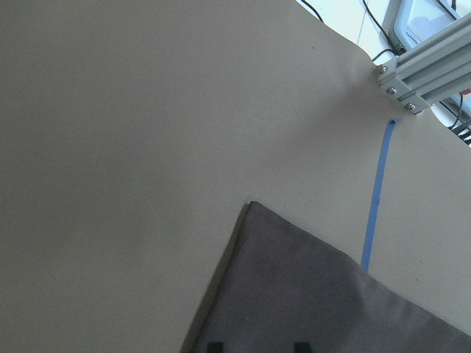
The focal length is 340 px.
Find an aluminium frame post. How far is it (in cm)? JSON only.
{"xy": [419, 81], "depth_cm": 36.0}
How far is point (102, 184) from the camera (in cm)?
22.4
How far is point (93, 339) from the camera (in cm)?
20.0
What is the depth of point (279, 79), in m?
0.323
